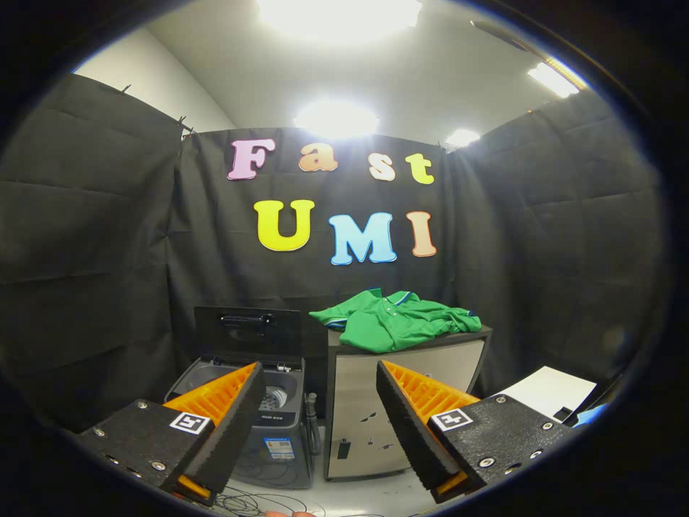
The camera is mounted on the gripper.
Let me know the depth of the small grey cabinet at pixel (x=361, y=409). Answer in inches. Its depth is about 18 inches.
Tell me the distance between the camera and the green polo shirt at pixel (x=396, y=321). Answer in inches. Looks like 21 inches.
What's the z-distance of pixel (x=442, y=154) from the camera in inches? It's 59 inches away.
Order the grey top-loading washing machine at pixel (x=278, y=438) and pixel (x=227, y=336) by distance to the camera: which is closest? The grey top-loading washing machine at pixel (x=278, y=438) is the nearer one.
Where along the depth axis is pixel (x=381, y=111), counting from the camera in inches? I'd estimate 73 inches.
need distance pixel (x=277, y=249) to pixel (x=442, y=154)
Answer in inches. I get 55 inches.
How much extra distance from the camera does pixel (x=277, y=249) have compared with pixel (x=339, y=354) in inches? Something like 31 inches.
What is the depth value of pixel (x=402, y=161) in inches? 56 inches.
